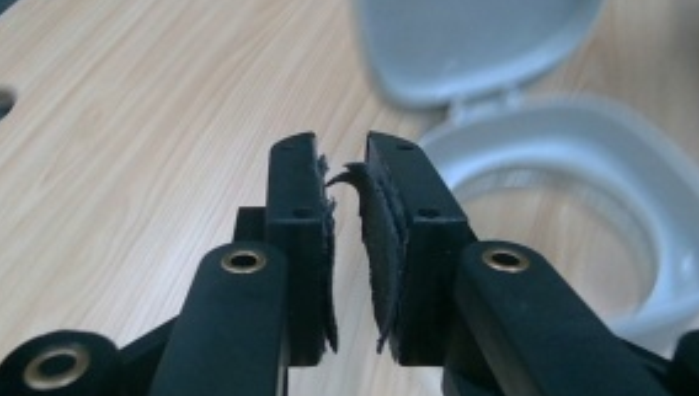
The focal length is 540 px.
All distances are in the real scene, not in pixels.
The spot at (131, 293) lies at a distance from the spot at (249, 43) of about 0.21 m.
The distance separating the spot at (254, 84) and the spot at (628, 215) is roughly 0.23 m.
The distance from the camera to the spot at (254, 84) comes out to 0.36 m.
The spot at (294, 102) has a depth from the camera of 0.34 m.
The distance from the camera to the spot at (131, 293) is 0.26 m.
The spot at (483, 180) and the spot at (249, 43) differ in depth, and the closer of them is the spot at (483, 180).
